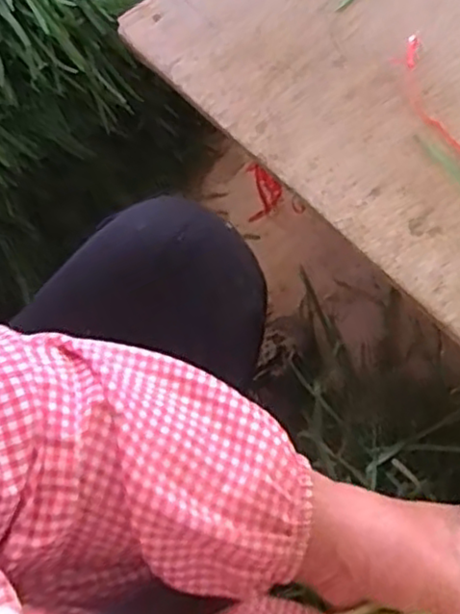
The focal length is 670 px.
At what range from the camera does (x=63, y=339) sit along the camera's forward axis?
382mm

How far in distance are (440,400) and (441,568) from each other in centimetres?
45.0

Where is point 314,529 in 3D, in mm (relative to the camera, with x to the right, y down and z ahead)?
(43, 103, 360)

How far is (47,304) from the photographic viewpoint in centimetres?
41.4

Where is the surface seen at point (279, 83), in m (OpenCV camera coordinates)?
(0.039, -0.177, 0.503)

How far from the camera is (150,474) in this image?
1.132ft

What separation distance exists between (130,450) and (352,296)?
0.546 metres

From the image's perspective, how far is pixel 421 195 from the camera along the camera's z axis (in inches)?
18.29

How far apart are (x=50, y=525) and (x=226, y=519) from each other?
3.14 inches

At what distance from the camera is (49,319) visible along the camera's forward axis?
407mm

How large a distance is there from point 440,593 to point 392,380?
0.475m

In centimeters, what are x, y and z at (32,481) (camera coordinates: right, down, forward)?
(-8.7, 7.3, 34.0)

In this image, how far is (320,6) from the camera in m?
0.518

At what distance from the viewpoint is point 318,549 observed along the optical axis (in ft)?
1.191

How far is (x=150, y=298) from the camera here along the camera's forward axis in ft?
1.311

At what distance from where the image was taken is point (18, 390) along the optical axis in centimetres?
33.9
